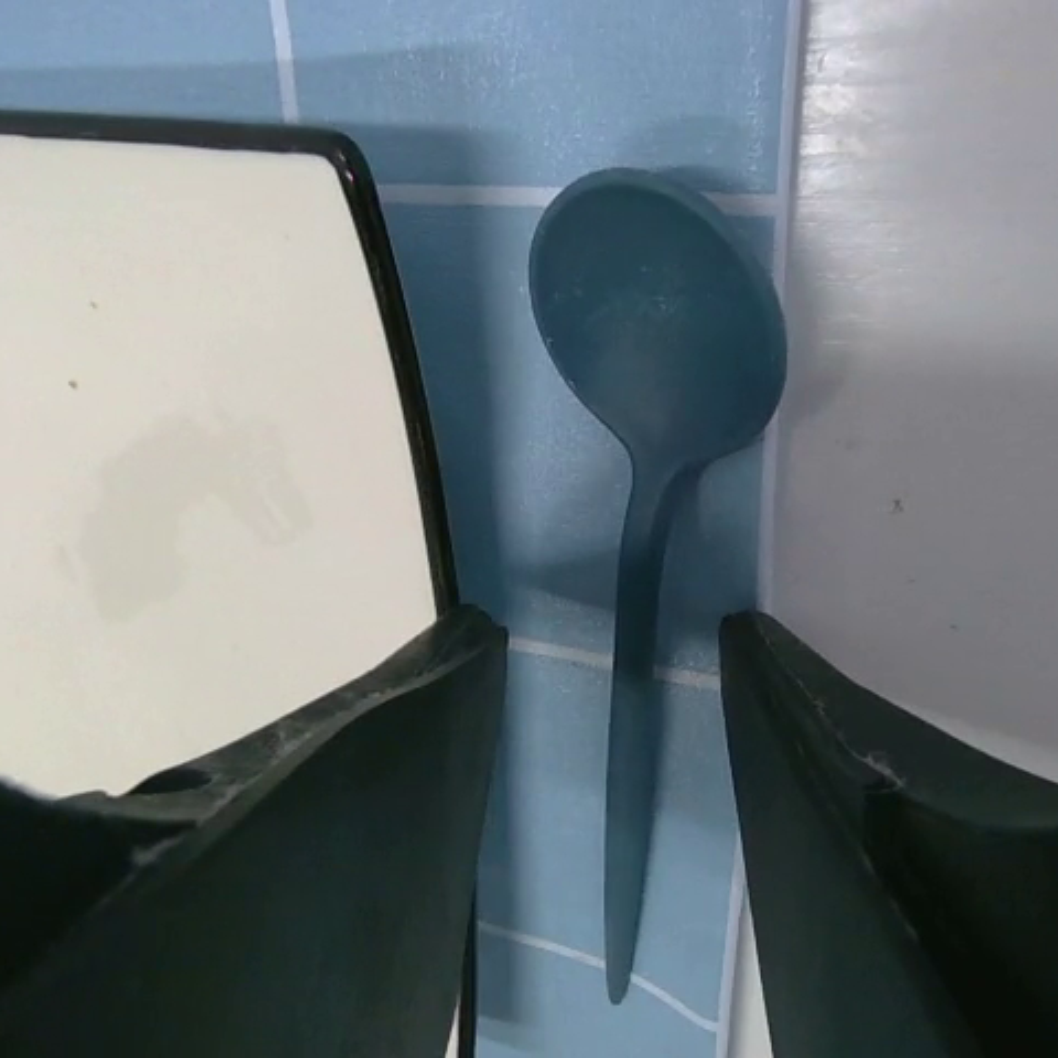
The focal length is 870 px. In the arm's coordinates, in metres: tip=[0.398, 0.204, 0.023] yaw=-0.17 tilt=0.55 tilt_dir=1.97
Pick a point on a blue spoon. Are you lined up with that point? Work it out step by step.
Blue spoon: at (660, 320)
Spot straight below the gripper: (618, 621)
Error right in the picture: about 0.010 m
Error up in the picture: about 0.054 m
Picture right, in the arm's axes = (cos(yaw), sin(yaw)) = (cos(-0.17), sin(-0.17)) = (0.986, -0.169)
Picture up, in the arm's axes = (-sin(yaw), cos(yaw)) = (0.169, 0.986)
Move = error right * picture right + error up * picture up = 0.010 * (0.986, -0.169) + 0.054 * (0.169, 0.986) = (0.019, 0.052) m
New position = tip + move = (0.398, 0.204) + (0.019, 0.052) = (0.417, 0.256) m
Length of the move = sqrt(0.019^2 + 0.052^2) = 0.055 m
Lined up (within 0.02 m)? 0.055 >= 0.02, so no
